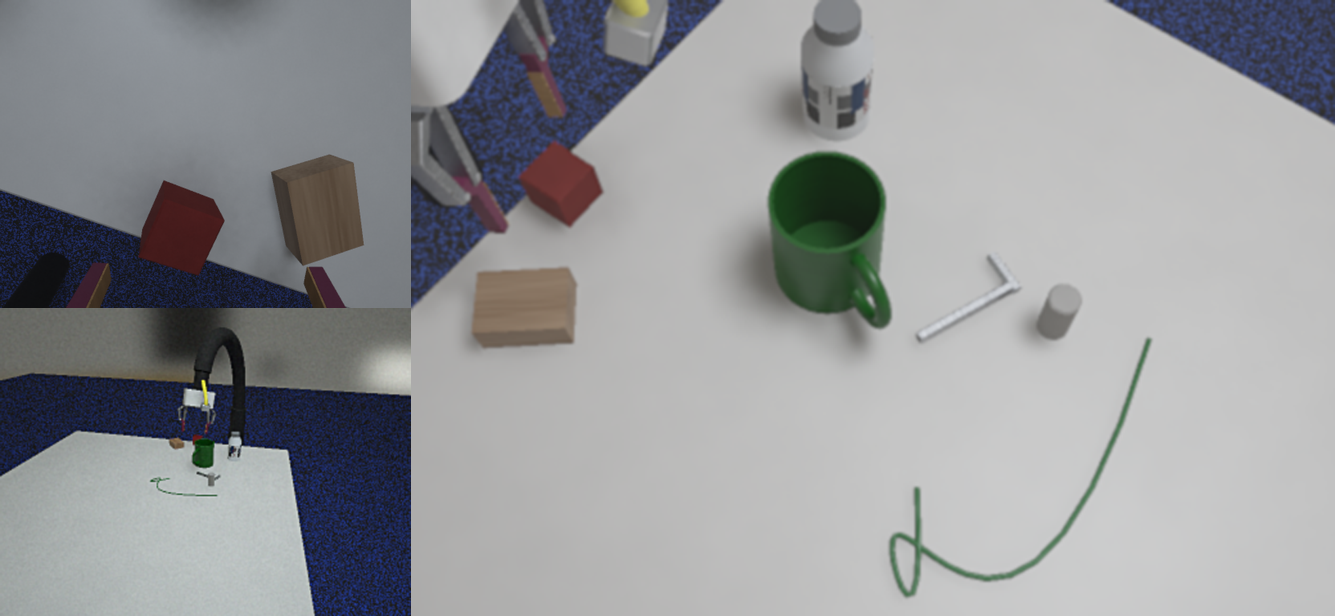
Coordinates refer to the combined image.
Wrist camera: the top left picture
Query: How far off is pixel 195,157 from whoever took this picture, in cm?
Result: Around 17.0 cm.
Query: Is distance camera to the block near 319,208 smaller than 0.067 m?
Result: no
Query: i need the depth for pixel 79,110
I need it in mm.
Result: 153 mm or so.
